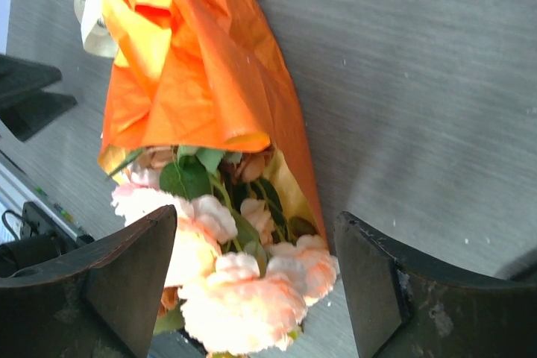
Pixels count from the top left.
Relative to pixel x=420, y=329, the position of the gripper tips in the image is higher.
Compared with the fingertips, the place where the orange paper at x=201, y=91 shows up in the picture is higher.
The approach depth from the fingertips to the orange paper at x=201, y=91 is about 111 millimetres.
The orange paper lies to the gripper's left.
